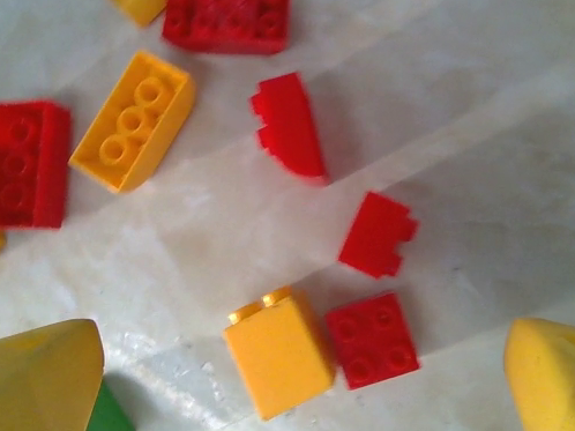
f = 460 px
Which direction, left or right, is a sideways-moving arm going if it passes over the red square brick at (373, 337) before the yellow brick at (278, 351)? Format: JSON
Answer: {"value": "left"}
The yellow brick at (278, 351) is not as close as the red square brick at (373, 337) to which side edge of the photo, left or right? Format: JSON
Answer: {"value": "right"}
